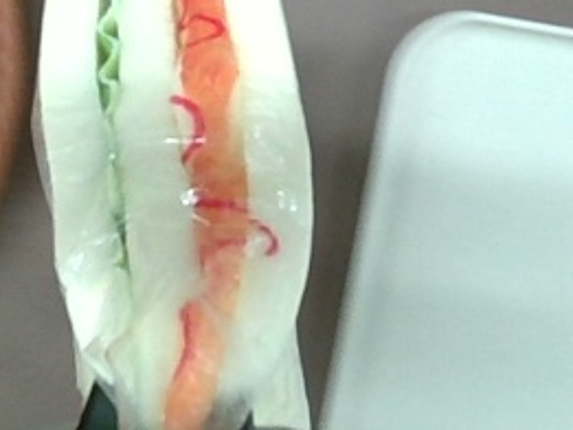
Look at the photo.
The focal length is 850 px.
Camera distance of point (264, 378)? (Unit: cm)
About 13.4 centimeters.
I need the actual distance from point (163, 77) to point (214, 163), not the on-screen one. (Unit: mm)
About 20 millimeters apart.
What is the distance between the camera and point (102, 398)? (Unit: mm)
The depth is 137 millimeters.
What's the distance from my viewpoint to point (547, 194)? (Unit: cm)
Estimated at 39.4 centimeters.
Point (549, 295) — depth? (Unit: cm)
The depth is 40.7 centimeters.
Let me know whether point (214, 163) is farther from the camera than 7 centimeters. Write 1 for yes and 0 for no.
1
